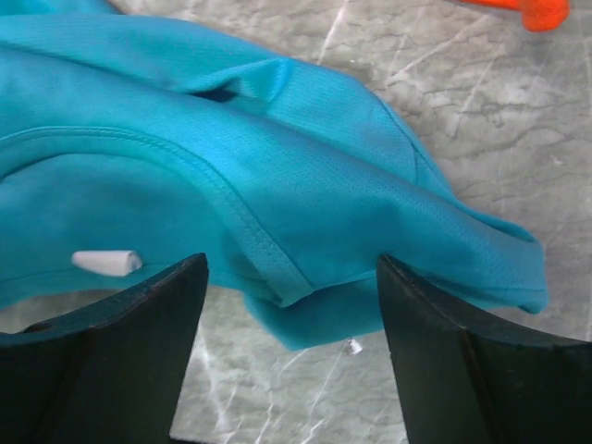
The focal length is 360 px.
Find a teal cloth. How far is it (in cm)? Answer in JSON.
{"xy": [165, 139], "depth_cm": 14.0}
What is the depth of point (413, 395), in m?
0.10
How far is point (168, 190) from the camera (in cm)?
15.5
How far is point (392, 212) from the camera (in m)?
0.13
